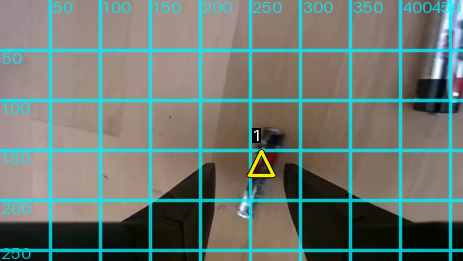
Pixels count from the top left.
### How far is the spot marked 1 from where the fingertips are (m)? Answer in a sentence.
The distance from the fingertips to the spot marked 1 is 0.006 m.

